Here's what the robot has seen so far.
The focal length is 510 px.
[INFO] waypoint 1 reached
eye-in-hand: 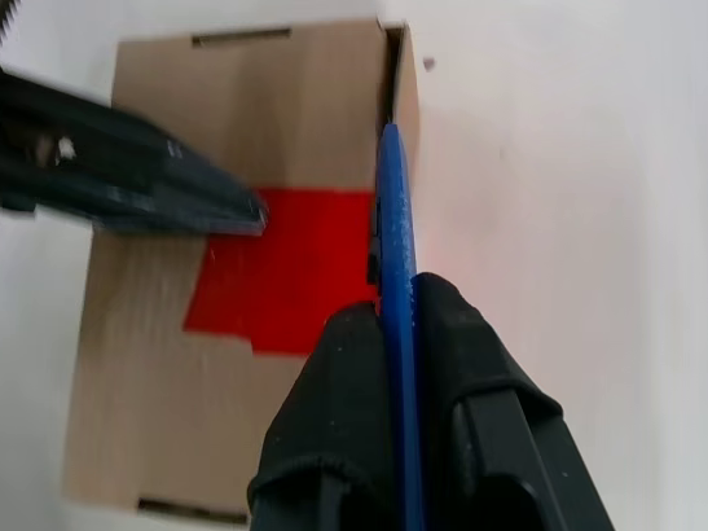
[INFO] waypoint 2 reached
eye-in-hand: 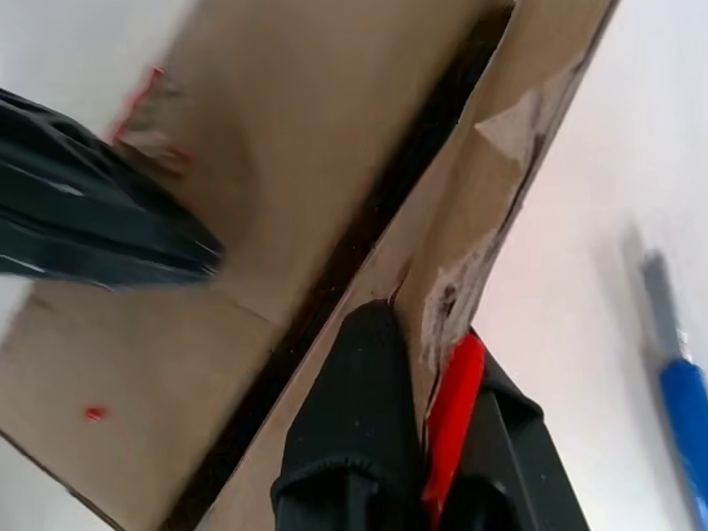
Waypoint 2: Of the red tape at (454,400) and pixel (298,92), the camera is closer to the red tape at (454,400).
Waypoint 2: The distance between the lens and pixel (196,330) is 113 mm.
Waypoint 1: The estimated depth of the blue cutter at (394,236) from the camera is 94 mm.
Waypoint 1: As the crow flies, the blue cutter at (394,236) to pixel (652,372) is 133 mm.
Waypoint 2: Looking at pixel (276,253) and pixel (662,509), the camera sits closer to pixel (276,253).
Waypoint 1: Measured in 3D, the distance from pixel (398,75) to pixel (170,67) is 69 mm.
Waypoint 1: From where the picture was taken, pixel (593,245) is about 185 mm away.
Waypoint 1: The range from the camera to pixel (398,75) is 141 mm.
